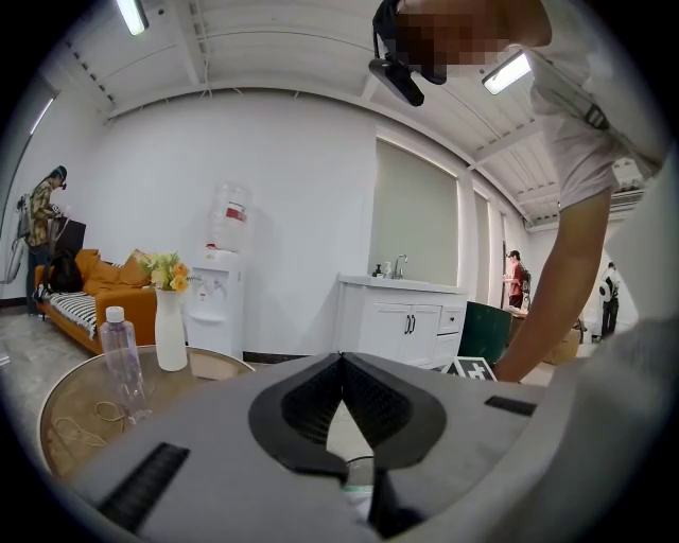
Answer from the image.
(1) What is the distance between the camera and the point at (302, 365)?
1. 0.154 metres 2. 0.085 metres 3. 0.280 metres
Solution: 2
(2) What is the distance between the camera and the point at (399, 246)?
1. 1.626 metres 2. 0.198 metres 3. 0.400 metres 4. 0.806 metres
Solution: 1
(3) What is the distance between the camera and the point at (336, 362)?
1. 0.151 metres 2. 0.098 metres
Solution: 2
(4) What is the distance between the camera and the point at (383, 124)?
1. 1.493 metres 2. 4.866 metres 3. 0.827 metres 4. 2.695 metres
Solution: 1
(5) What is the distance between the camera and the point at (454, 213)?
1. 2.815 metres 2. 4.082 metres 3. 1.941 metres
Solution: 3
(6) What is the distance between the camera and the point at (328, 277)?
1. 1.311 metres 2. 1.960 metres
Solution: 1
